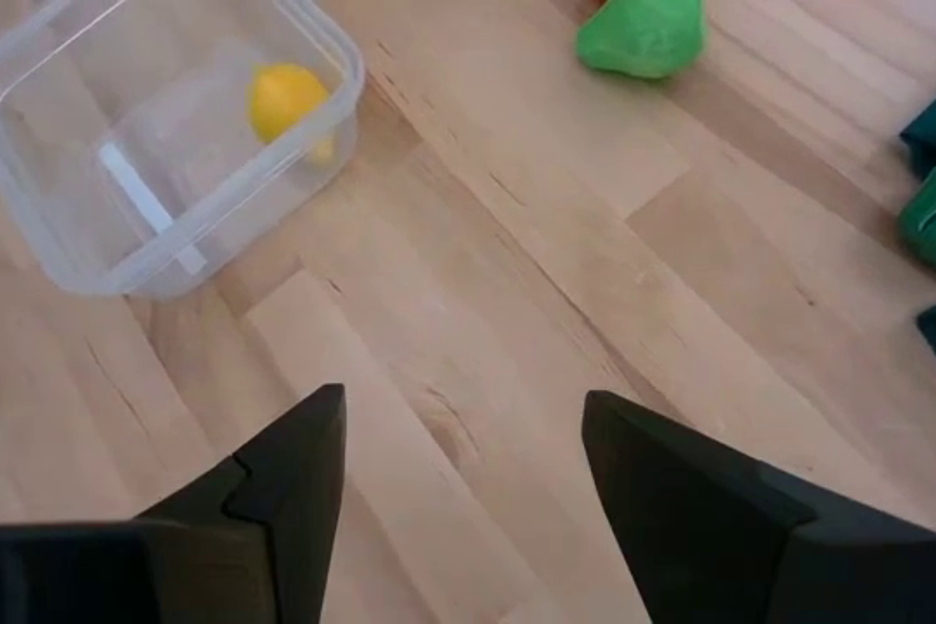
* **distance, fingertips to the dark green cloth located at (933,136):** 28.4 centimeters
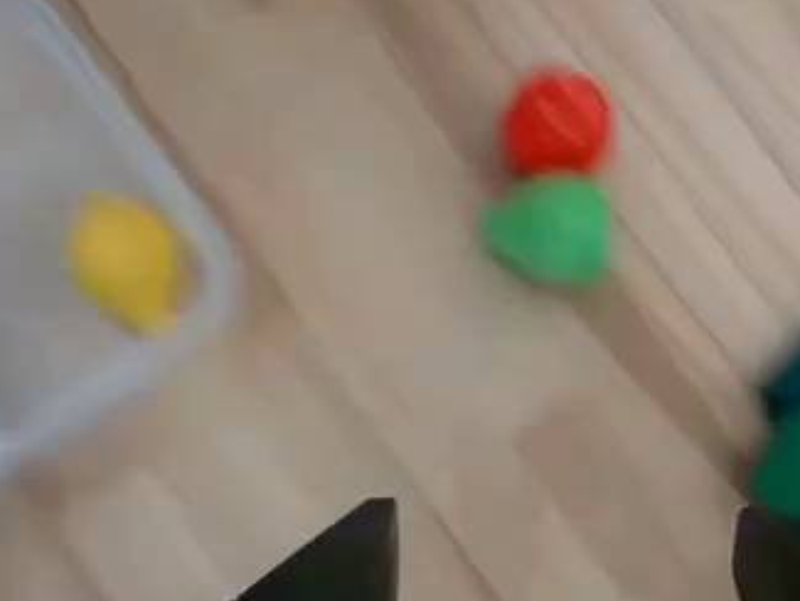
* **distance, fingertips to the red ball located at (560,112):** 30.4 centimeters
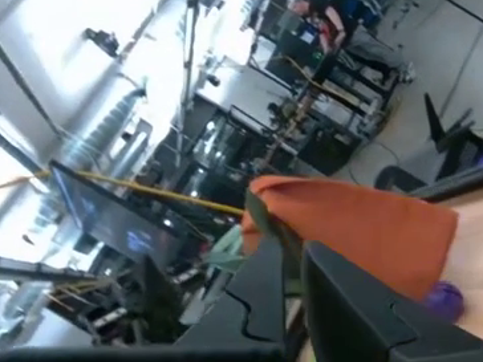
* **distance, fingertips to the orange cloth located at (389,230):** 39.8 centimeters
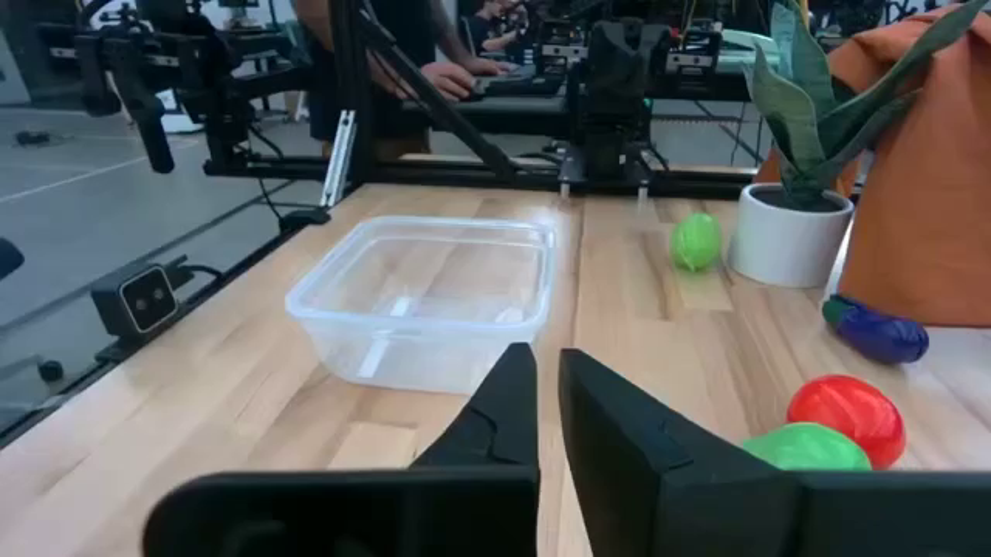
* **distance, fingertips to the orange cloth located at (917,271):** 40.5 centimeters
